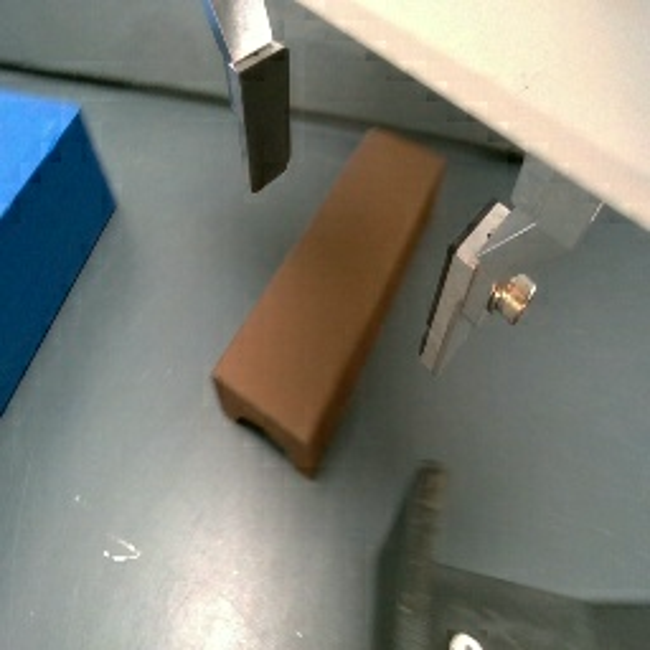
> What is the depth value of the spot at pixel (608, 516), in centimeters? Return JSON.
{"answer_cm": 16.6}
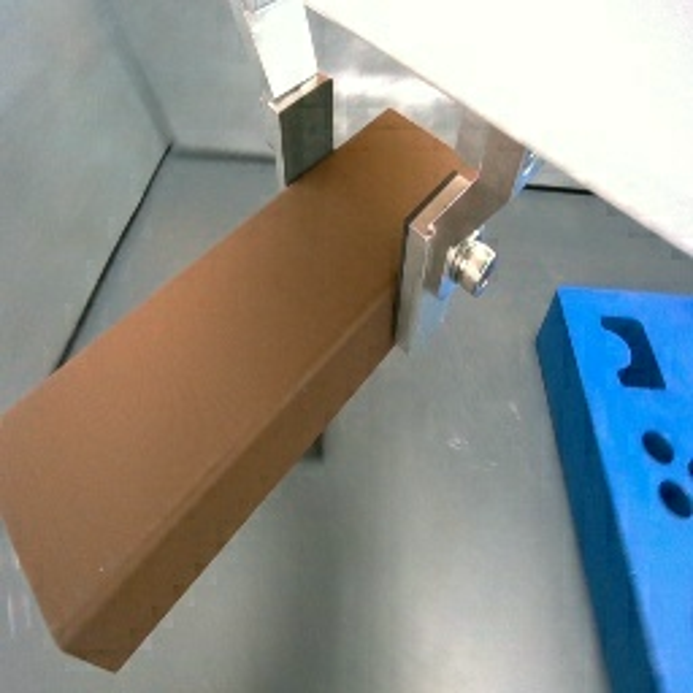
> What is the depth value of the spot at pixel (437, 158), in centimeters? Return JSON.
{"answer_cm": 14.5}
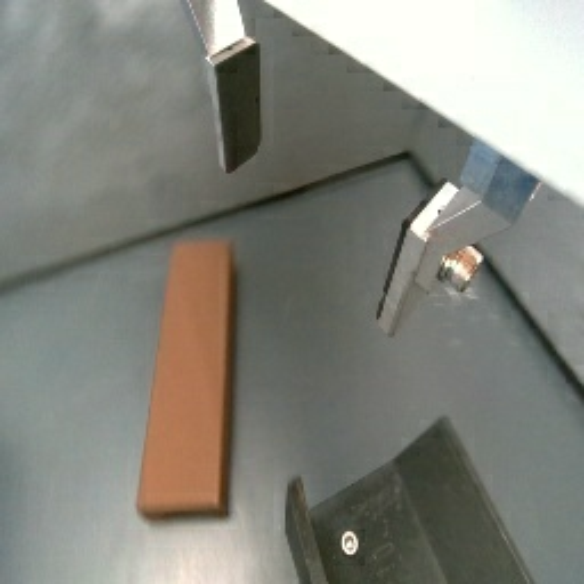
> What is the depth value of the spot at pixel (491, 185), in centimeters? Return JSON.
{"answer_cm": 9.3}
